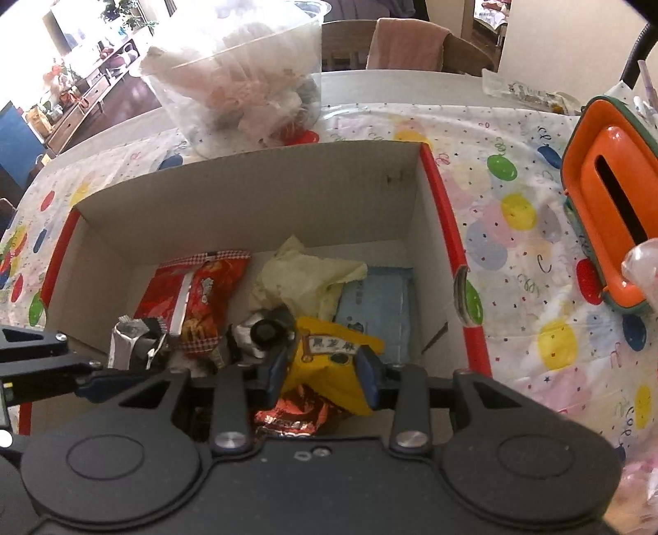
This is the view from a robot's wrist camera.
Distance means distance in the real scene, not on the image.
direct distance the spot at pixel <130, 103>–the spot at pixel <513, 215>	326.7cm
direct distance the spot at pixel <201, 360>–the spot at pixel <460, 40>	67.0cm
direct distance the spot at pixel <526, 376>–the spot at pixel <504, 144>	27.2cm
